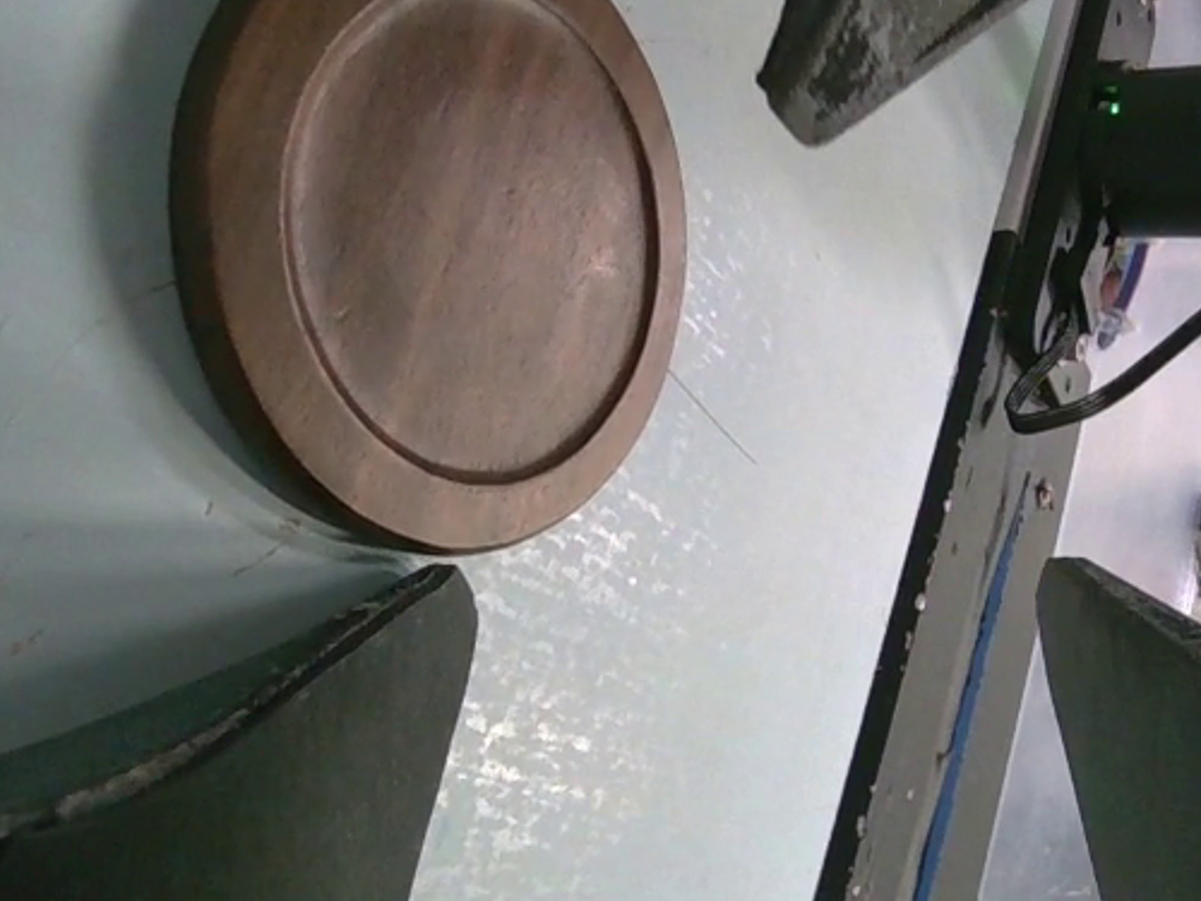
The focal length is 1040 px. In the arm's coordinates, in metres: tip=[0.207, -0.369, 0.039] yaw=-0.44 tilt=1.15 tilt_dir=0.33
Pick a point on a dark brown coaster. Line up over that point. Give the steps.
Dark brown coaster: at (428, 222)
Where the gripper would land: (541, 545)
Error right in the picture ~ -0.025 m
Error up in the picture ~ 0.051 m
Picture right, in the arm's axes = (cos(yaw), sin(yaw)) = (cos(-0.44), sin(-0.44)) = (0.905, -0.426)
Picture up, in the arm's axes = (-sin(yaw), cos(yaw)) = (0.426, 0.905)
Move = error right * picture right + error up * picture up = -0.025 * (0.905, -0.426) + 0.051 * (0.426, 0.905) = (-0.001, 0.057) m
Goal = tip + move = (0.207, -0.369) + (-0.001, 0.057) = (0.206, -0.312) m
Distance to move = sqrt((-0.001)**2 + 0.057**2) = 0.057 m
Lined up before the move (within 0.02 m)? 0.057 >= 0.02, so no
